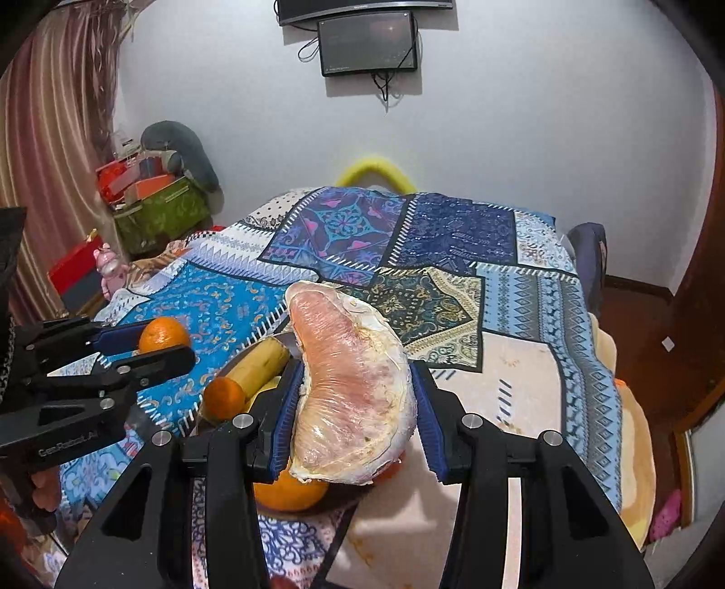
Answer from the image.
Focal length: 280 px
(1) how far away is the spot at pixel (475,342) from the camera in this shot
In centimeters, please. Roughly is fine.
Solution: 28 centimeters.
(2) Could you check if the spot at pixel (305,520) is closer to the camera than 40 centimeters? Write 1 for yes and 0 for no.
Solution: 1
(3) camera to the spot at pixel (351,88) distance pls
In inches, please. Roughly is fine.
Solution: 37 inches.
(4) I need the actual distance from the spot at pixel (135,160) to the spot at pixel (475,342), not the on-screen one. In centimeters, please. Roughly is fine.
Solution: 189 centimeters.
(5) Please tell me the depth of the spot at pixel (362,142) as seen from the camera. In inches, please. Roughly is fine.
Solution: 44 inches.
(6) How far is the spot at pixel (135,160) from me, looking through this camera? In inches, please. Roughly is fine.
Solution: 45 inches.
